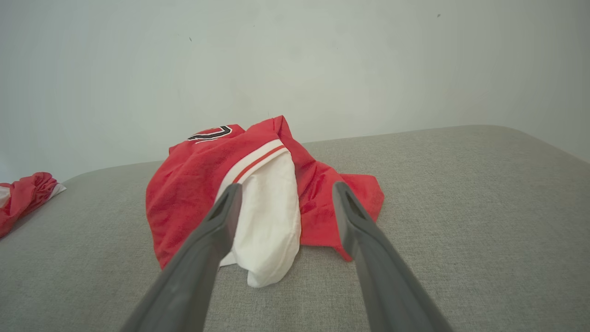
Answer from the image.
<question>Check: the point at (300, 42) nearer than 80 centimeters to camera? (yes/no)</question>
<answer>Yes</answer>
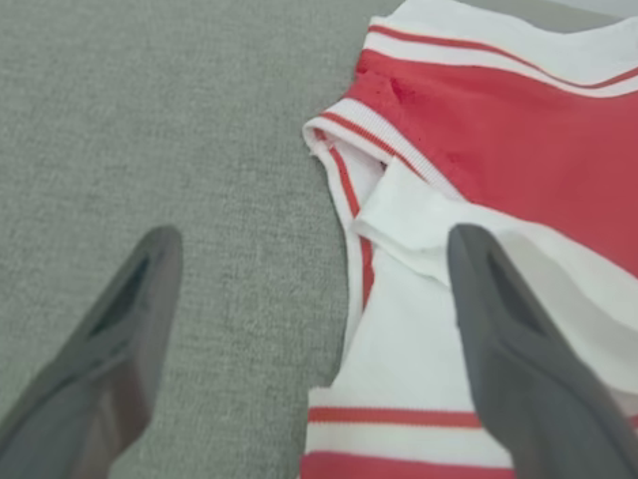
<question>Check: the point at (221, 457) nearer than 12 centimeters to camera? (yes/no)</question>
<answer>No</answer>
